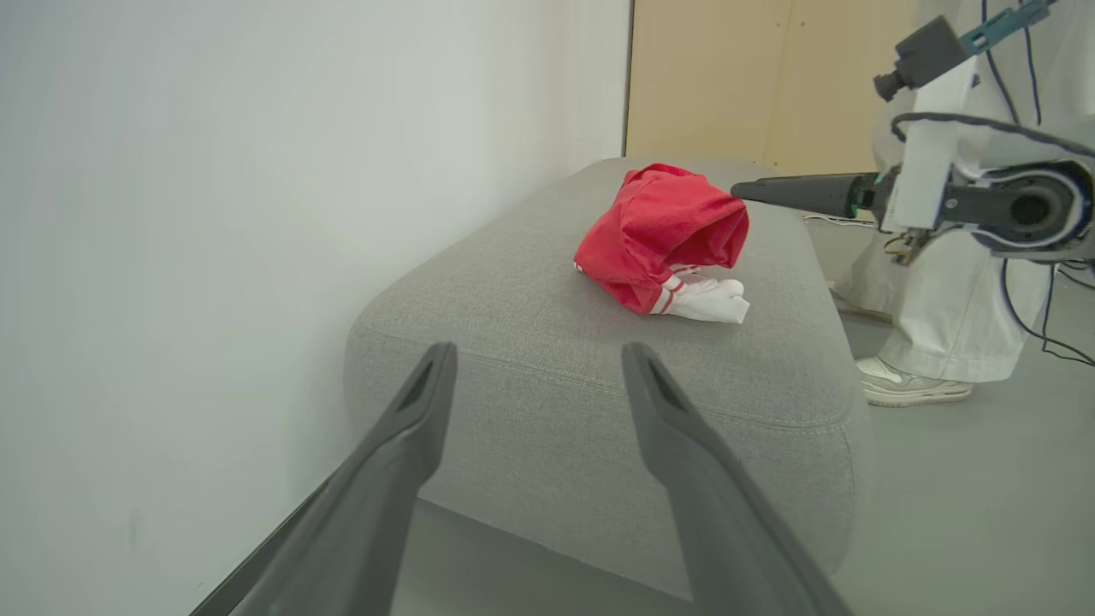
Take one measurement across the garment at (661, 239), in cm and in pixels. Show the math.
Actual size ≈ 14.2 cm
Edges: (587, 232), (742, 248)
Apparent size = √((742 - 587)² + (248 - 232)²) = 156 px
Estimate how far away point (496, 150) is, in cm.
88.3
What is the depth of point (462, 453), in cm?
41.9
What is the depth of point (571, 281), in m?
0.465
